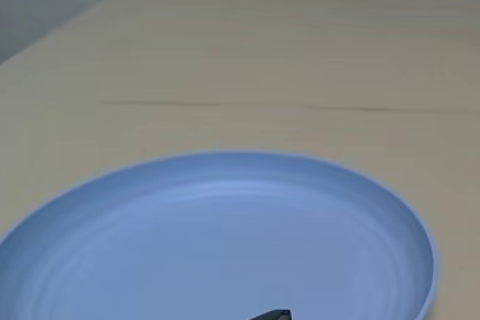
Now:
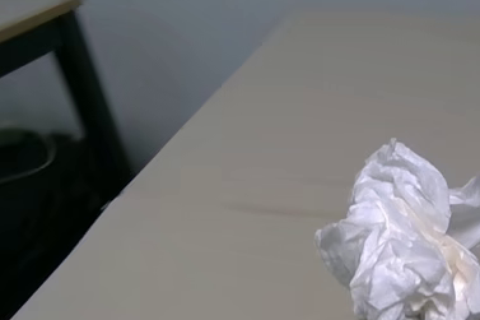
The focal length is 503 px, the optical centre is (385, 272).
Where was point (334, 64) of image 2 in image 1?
[180, 18]
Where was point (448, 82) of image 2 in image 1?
[294, 29]
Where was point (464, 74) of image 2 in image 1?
[308, 25]
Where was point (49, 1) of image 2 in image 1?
out of view
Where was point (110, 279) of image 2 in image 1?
out of view
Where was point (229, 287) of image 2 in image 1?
[87, 156]
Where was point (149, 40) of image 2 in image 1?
out of view
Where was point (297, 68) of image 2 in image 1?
[142, 21]
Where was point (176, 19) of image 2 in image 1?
out of view
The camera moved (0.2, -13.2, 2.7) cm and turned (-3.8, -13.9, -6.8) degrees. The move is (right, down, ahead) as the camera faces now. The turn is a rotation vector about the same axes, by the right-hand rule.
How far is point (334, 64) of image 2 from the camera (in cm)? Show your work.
In image 1: (180, 18)
Lens distortion: small
With the camera's turn undone = (180, 18) rotated by (3.8, 13.9, 6.8) degrees = (339, -24)
Disparity in y = -24 - 64 = -88 px
Pixels from centre = -24 - 272 = -296 px
Depth = (focal length * move down - pixels from centre * move ahead) / disparity = (503 * (-13.2) - (-296) * 2.7) / (-88) = (-6639.6 - (-799.2)) / (-88) = -5840.4 / (-88) = 66.4 cm
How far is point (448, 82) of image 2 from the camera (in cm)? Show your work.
In image 1: (294, 29)
Lens distortion: small
With the camera's turn undone = (294, 29) rotated by (3.8, 13.9, 6.8) degrees = (448, -14)
Disparity in y = -14 - 82 = -96 px
Pixels from centre = -14 - 272 = -286 px
Depth = (focal length * move down - pixels from centre * move ahead) / disparity = (503 * (-13.2) - (-286) * 2.7) / (-96) = (-6639.6 - (-772.2)) / (-96) = -5867.4 / (-96) = 61.1 cm
